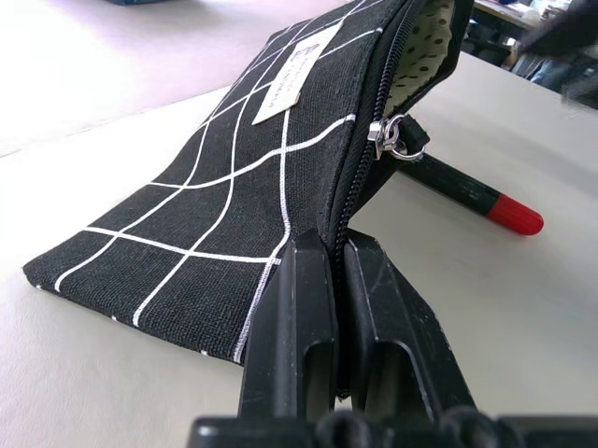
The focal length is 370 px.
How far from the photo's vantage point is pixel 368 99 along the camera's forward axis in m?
0.10

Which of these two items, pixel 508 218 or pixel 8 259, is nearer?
pixel 8 259

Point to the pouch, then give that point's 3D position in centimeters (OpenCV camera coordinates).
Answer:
(233,177), at (-2.7, -2.0, 15.2)

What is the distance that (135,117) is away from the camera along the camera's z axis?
232mm

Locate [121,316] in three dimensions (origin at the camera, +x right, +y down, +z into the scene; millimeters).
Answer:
(-62, 32, 129)

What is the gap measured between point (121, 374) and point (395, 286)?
0.10m

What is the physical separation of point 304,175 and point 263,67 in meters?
0.10

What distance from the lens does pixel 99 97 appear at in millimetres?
237

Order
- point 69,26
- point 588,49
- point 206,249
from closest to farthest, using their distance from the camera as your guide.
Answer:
point 206,249 → point 588,49 → point 69,26

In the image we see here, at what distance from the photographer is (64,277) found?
0.445 ft

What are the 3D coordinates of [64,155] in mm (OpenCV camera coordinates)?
(-123, -37, 191)

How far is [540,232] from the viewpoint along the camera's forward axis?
0.809ft

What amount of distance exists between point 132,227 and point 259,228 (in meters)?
0.06

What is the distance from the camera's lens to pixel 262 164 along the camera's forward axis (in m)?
0.14

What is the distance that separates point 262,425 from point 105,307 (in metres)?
0.11

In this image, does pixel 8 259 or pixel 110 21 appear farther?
pixel 110 21

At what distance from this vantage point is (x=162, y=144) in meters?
0.22

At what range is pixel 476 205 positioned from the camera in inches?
9.43
